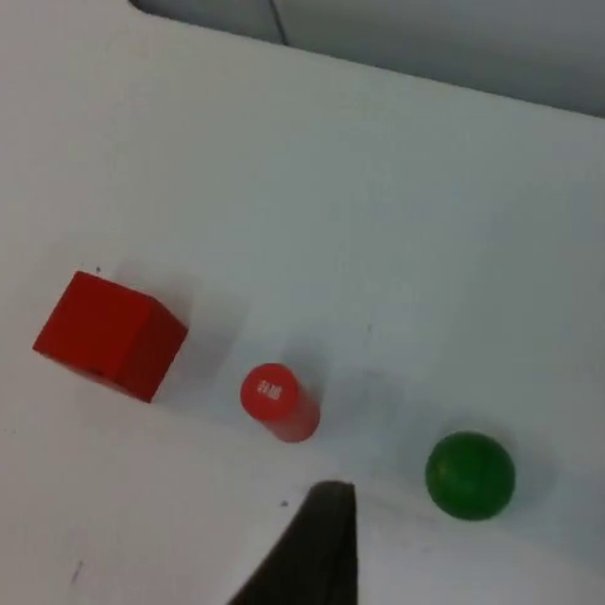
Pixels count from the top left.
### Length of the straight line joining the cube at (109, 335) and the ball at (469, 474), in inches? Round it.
8 inches

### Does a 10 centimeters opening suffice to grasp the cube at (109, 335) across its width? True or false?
true

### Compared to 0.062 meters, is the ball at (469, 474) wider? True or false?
false

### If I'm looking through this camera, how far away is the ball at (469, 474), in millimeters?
361 millimeters

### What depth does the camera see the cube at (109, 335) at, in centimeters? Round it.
39 centimeters

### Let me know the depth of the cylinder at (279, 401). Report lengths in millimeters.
360 millimeters

